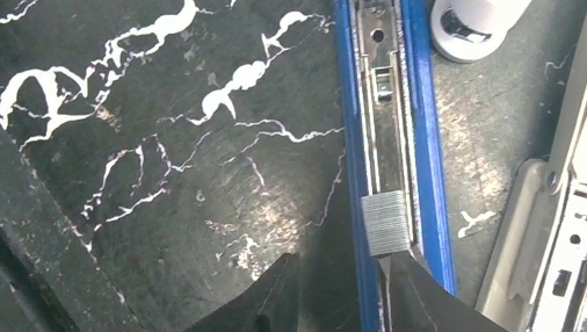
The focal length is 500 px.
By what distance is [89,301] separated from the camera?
0.734 ft

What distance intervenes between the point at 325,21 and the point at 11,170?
0.15 meters

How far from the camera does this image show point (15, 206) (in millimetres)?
227

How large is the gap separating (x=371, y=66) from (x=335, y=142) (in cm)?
3.8

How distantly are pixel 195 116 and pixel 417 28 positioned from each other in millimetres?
88

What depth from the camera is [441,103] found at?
18.3 cm

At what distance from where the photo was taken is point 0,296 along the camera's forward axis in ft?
0.71

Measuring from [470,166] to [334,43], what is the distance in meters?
0.07

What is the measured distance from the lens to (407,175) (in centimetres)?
16.0

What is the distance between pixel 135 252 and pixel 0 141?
0.08 m

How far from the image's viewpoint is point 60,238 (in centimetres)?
22.5

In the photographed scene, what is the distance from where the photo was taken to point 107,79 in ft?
0.66

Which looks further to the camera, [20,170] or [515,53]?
[20,170]

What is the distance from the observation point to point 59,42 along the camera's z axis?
0.20 m

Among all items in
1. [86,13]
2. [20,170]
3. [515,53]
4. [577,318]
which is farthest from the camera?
[20,170]

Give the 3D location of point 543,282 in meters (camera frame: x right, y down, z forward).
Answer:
(0.081, 0.038, 0.154)

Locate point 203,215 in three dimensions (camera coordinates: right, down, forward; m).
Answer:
(-0.034, 0.019, 0.198)

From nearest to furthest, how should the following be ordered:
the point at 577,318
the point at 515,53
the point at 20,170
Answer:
the point at 577,318
the point at 515,53
the point at 20,170

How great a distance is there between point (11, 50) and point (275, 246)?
0.412 ft

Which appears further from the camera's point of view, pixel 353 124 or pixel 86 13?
pixel 86 13

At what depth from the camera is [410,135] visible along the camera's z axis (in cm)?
16.0

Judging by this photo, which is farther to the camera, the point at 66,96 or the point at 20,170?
the point at 20,170

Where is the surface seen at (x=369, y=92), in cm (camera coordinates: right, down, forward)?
(2.5, -2.4, 16.2)
